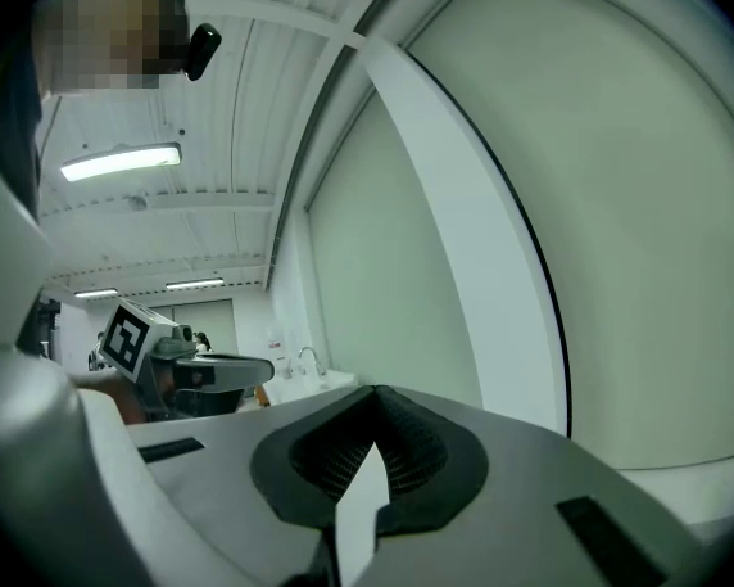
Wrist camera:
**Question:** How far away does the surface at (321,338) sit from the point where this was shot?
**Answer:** The depth is 1909 millimeters.

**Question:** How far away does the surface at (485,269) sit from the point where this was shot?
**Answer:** The depth is 454 millimeters.

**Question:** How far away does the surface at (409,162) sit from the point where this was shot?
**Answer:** The depth is 810 millimeters.

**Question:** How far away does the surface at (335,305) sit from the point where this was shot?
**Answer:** The depth is 1681 millimeters.

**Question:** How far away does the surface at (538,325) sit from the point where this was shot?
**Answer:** The depth is 353 millimeters.

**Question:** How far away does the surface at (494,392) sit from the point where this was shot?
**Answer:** The depth is 447 millimeters.

